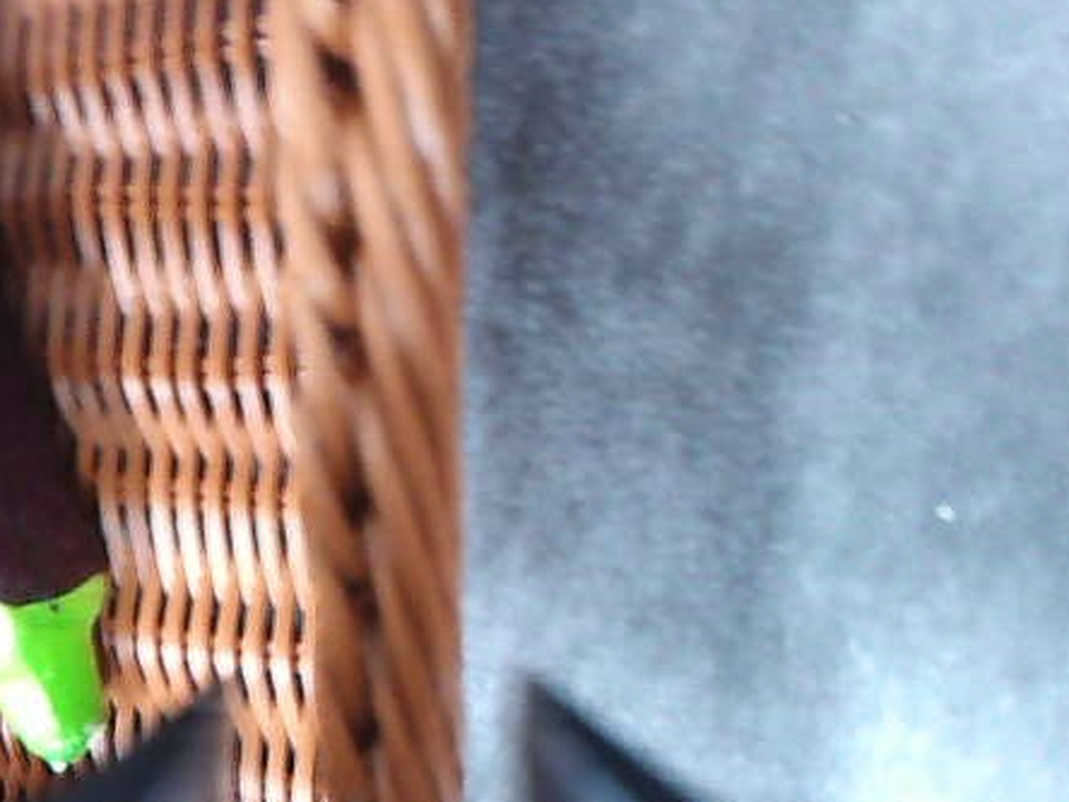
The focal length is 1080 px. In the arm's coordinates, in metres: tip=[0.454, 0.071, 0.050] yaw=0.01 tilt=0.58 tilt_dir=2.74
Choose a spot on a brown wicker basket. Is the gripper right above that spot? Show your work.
Brown wicker basket: pixel (210, 107)
Spot straight below the gripper: (506, 632)
Offset right in the picture ≈ -0.036 m
Offset up in the picture ≈ 0.074 m
Picture right, in the arm's axes = (cos(yaw), sin(yaw)) = (cos(0.01), sin(0.01)) = (1.000, 0.010)
Picture up, in the arm's axes = (-sin(yaw), cos(yaw)) = (-0.010, 1.000)
Move = offset right * picture right + offset up * picture up = -0.036 * (1.000, 0.010) + 0.074 * (-0.010, 1.000) = (-0.037, 0.074) m
Goal = tip + move = (0.454, 0.071) + (-0.037, 0.074) = (0.417, 0.145) m
Distance to move = sqrt((-0.037)^2 + 0.074^2) = 0.083 m
Lined up (within 0.02 m)? 0.083 >= 0.02, so no
